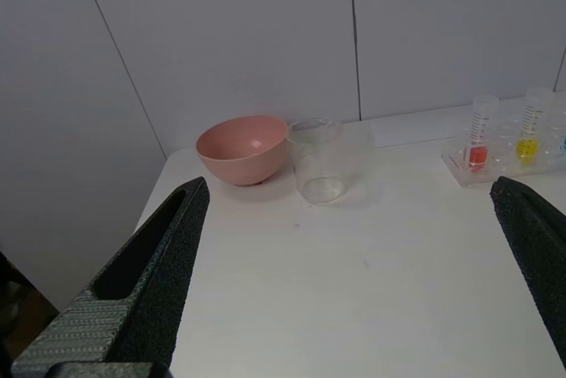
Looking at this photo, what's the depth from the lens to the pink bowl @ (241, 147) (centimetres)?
Approximately 62.6 centimetres.

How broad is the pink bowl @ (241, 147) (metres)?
Maybe 0.141 metres.

